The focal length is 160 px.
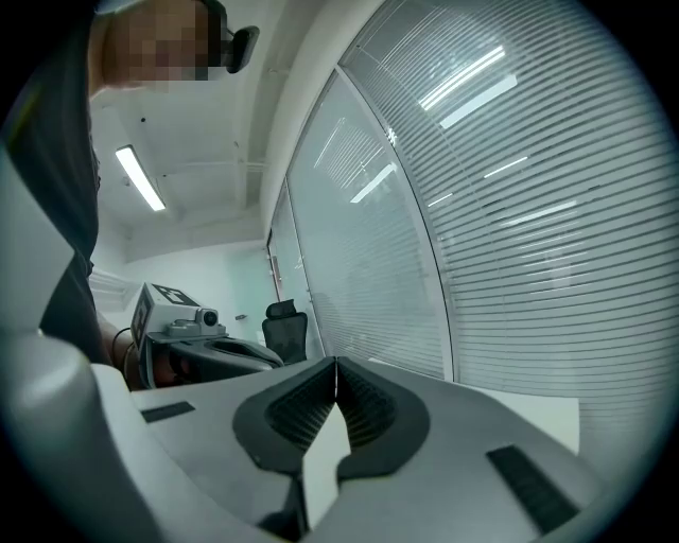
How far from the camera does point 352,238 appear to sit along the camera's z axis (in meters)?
0.745

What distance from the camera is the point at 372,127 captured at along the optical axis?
1.643 ft

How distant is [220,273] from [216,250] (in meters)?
0.468

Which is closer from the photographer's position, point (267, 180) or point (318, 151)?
point (318, 151)

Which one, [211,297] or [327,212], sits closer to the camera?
[327,212]

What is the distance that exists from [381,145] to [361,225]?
32.9cm

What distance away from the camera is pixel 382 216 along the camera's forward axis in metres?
0.573

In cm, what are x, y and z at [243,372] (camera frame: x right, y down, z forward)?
(-7.7, 7.8, 10.4)

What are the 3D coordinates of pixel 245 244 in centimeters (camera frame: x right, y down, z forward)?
(-193.8, -62.2, 298.0)

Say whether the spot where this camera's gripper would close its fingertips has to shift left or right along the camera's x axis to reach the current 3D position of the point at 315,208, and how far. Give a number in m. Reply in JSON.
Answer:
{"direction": "left", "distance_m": 0.158}

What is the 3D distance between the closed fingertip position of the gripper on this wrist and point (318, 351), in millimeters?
1460

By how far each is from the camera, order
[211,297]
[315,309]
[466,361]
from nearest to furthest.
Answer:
[466,361] → [315,309] → [211,297]

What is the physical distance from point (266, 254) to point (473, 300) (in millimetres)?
3393

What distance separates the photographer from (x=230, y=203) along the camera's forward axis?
297.8 cm

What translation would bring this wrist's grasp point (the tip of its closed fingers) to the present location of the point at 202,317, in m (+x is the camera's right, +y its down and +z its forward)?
(-0.153, -0.003, 0.043)

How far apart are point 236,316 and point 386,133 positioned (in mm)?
3232

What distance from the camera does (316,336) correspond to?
4.508ft

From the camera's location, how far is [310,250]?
3.908 ft

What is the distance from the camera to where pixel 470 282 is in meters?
0.362

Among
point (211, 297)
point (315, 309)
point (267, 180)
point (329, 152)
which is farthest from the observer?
point (211, 297)

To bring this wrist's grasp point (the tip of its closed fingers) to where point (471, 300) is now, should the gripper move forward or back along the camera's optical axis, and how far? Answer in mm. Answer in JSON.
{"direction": "forward", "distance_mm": 258}

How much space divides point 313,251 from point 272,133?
2.062 metres

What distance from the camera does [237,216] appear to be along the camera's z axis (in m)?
3.009

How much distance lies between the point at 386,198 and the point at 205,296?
333.1cm

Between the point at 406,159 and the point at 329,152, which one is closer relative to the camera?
the point at 406,159

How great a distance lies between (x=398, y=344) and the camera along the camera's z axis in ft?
1.986

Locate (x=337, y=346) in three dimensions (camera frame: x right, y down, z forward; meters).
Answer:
(-0.018, 0.505, 1.079)
